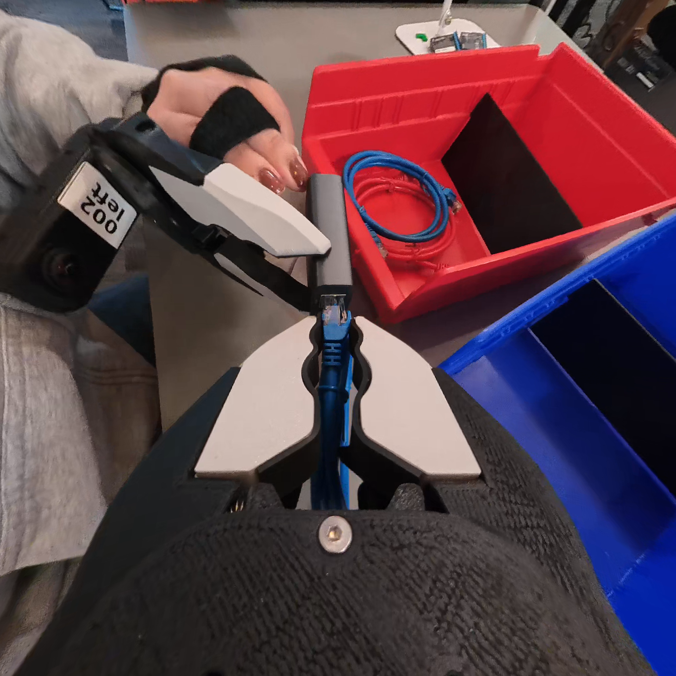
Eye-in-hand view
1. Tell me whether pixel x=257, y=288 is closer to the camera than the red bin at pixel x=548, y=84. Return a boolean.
true
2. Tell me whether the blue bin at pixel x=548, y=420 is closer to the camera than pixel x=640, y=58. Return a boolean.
true
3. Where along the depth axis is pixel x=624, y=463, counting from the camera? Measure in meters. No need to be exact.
0.24 meters
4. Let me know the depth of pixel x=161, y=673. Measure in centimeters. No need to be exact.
4 centimeters
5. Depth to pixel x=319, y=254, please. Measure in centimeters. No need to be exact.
12 centimeters
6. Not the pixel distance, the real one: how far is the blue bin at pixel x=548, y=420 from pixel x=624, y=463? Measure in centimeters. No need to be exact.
7 centimeters
